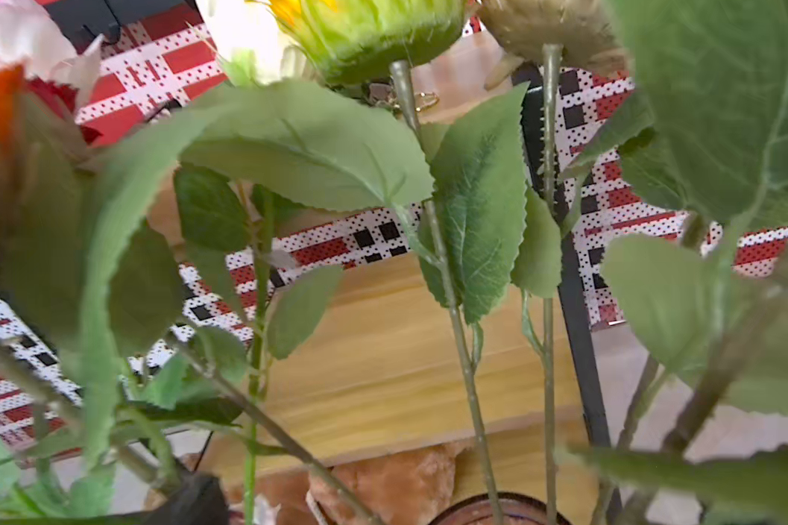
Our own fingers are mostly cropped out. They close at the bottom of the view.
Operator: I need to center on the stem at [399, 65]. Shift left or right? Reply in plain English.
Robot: From the hand's current position, the stem at [399, 65] is to the left.
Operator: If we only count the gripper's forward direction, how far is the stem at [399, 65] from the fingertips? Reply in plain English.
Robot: Looking down the gripper's axis, the fingertips are behind the stem at [399, 65] by 0.115 m.
